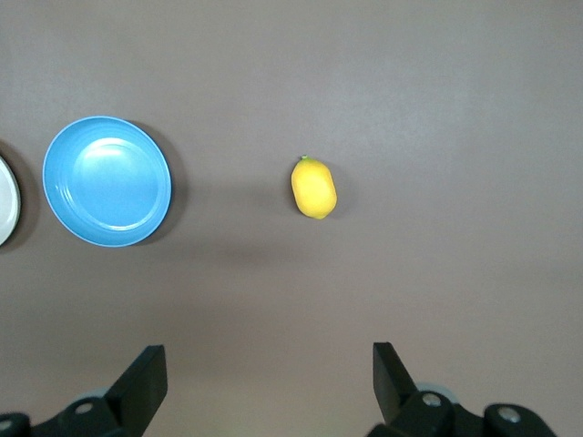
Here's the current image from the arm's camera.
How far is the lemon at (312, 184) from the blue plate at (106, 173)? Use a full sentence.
distance from the lemon at (312, 184) to the blue plate at (106, 173) is roughly 32.3 centimeters
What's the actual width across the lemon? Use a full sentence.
A grasp on the lemon requires a jaw opening of about 5.5 centimeters.
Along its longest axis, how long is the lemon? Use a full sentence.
The longest measurement of the lemon is around 9.1 centimeters.
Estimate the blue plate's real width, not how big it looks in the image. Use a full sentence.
The estimated width of the blue plate is 19.4 centimeters.
